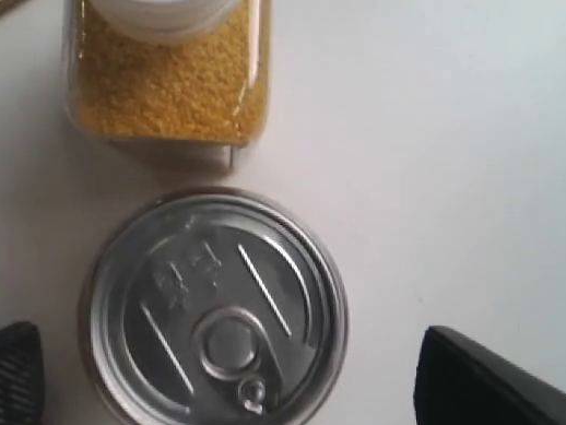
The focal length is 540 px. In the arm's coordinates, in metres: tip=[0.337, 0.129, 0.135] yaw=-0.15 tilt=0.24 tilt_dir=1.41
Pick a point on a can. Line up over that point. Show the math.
Can: pixel (213, 316)
Going straight down, the gripper lands at: (226, 349)
Error right in the image ≈ -0.003 m
Error up in the image ≈ 0.009 m
Image right, in the arm's axes = (cos(yaw), sin(yaw)) = (cos(-0.15), sin(-0.15)) = (0.989, -0.149)
Image up, in the arm's axes = (-sin(yaw), cos(yaw)) = (0.149, 0.989)
Move = error right × image right + error up × image up = -0.003 × (0.989, -0.149) + 0.009 × (0.149, 0.989) = (-0.002, 0.009) m
New position = tip + move = (0.337, 0.129) + (-0.002, 0.009) = (0.335, 0.138) m
Distance to move = √((-0.002)² + 0.009²) = 0.009 m
Already lined up (within 0.02 m)? 0.009 < 0.02, so yes
